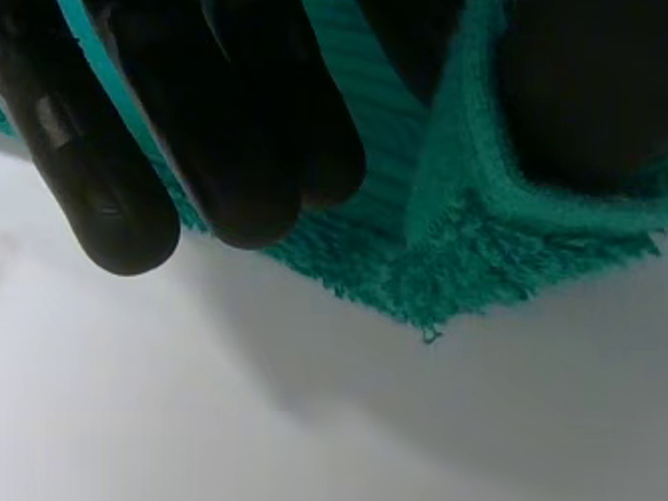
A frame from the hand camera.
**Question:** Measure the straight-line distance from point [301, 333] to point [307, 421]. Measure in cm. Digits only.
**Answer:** 2.3

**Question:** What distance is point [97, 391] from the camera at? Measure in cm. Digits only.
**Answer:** 21.9

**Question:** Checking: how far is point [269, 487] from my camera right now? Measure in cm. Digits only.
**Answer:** 19.7

